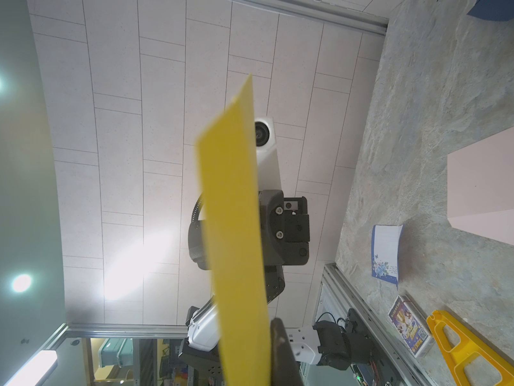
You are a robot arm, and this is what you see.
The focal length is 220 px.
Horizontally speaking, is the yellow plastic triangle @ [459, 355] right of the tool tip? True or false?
true
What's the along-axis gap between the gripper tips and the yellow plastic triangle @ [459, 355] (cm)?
roughly 14.3cm
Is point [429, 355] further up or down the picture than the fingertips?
down
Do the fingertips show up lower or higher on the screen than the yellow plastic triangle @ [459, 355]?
higher
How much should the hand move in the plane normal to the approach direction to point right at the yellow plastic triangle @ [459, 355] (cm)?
30.1cm to the right, 25.8cm down
